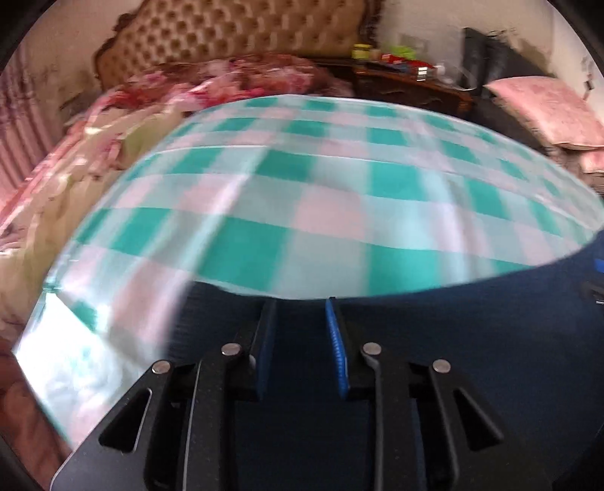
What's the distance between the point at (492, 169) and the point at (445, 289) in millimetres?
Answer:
Around 243 mm.
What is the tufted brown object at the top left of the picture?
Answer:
It is the padded headboard of a bed.
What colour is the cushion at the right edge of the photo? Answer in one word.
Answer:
Pink
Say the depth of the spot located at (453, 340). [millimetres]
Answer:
Around 107 mm.
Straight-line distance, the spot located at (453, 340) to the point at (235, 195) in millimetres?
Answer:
Around 196 mm.
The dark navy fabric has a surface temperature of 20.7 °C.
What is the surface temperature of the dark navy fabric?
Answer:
20.7 °C
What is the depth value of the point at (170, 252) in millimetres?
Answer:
Around 157 mm.
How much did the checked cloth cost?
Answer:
The photo doesn't show what the checked cloth cost, so I can't tell.
